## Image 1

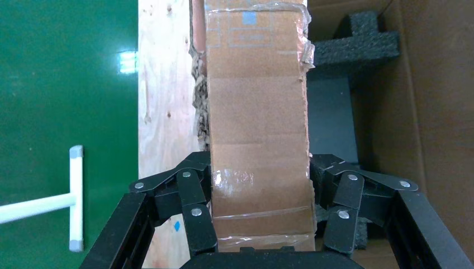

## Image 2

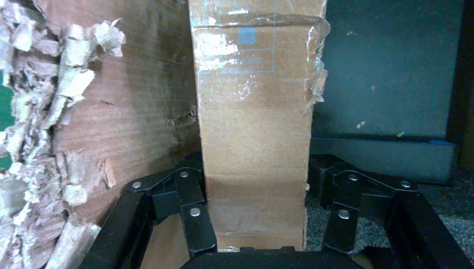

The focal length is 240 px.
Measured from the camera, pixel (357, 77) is 290 millimeters away.
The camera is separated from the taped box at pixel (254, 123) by 113 millimeters.
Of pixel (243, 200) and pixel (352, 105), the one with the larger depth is pixel (352, 105).
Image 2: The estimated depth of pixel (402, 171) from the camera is 276 millimeters.
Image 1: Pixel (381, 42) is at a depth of 348 millimeters.
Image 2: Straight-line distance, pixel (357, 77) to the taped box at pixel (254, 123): 233 millimeters.
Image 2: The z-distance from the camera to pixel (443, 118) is 280 millimeters.
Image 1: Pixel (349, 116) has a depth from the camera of 502 millimeters.
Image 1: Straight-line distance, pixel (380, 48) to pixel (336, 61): 63 millimeters.
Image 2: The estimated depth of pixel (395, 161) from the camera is 277 millimeters.
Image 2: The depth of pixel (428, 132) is 285 millimeters.
